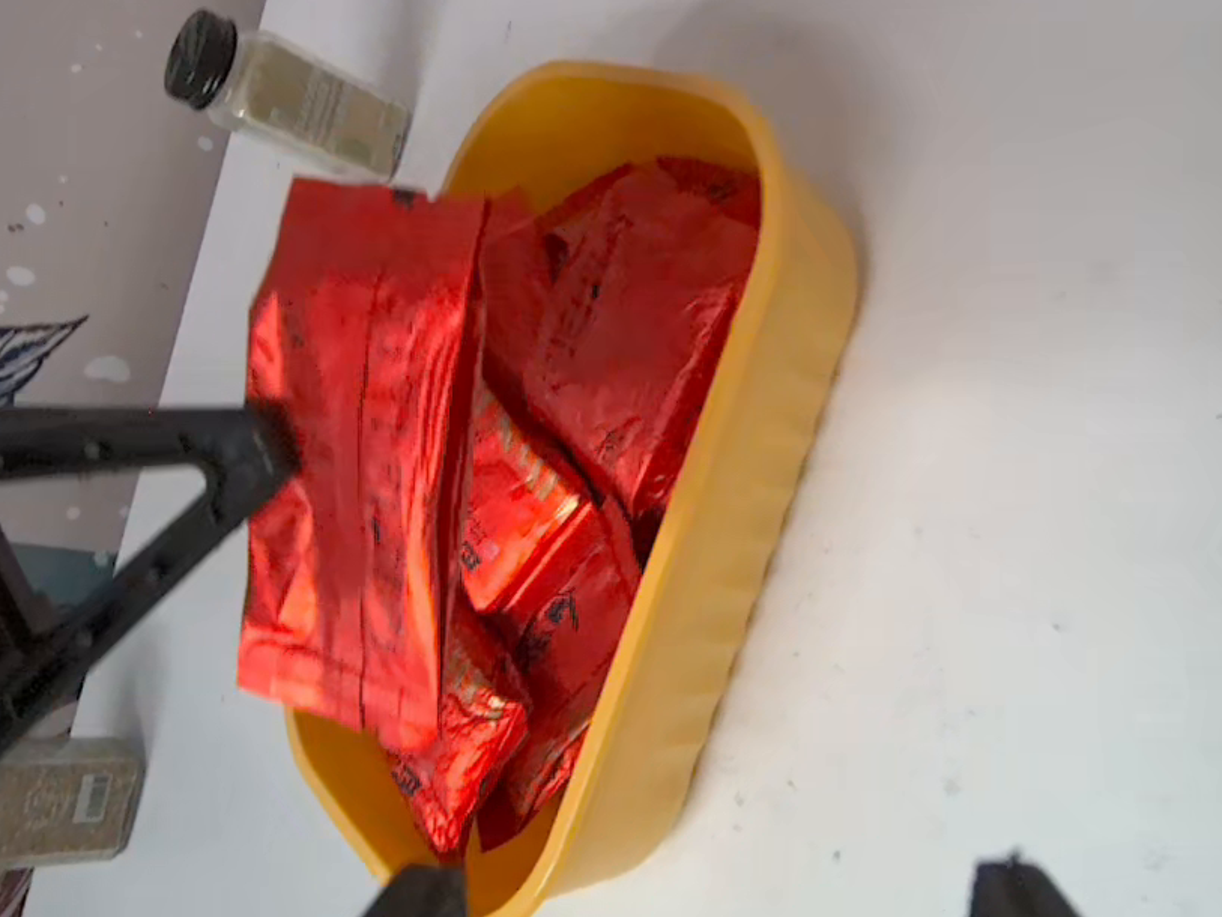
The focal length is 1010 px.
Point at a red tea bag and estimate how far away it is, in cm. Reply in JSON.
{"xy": [365, 317], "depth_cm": 19.7}
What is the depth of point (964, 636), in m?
0.28
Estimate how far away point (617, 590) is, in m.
0.31
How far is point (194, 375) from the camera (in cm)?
62.7
